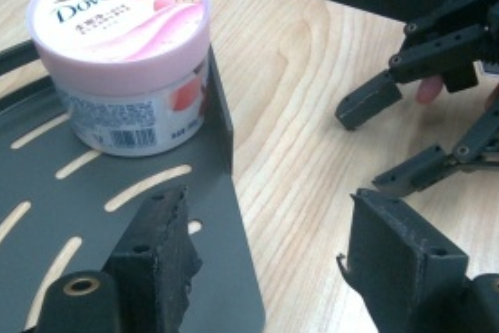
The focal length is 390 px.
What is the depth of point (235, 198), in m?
0.227
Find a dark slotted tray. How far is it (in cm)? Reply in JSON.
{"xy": [49, 210], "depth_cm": 22.0}
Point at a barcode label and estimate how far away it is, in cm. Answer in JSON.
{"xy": [129, 138], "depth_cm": 22.6}
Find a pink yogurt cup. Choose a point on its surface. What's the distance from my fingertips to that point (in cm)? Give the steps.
Where the fingertips would meet: at (270, 229), depth: about 11.2 cm
Pink yogurt cup: at (122, 38), depth: about 19.5 cm
Forward = object depth - fingertip depth = 19.5 - 11.2 = 8.3 cm
Right of the fingertips: about -6.6 cm
Down from the fingertips: about -9.0 cm
Straight-line distance = sqrt(forward^2 + right^2 + down^2) = sqrt(8.3^2 + (-6.6)^2 + (-9.0)^2) = 13.9 cm
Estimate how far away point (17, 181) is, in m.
0.230
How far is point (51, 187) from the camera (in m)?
0.229
